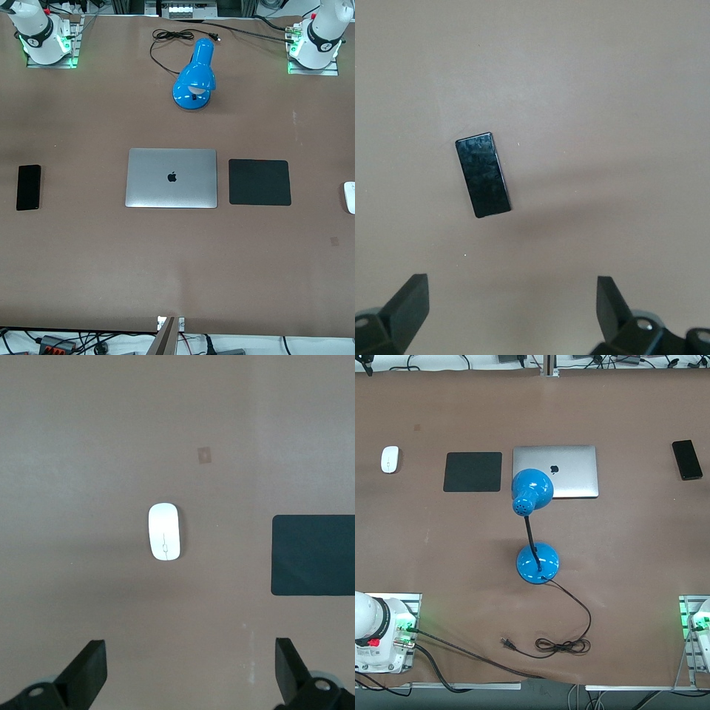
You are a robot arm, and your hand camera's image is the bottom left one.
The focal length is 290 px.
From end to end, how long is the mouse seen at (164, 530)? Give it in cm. 11.3 cm
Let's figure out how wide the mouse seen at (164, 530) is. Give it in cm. 6.0 cm
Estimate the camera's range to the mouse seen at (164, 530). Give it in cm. 55.8 cm
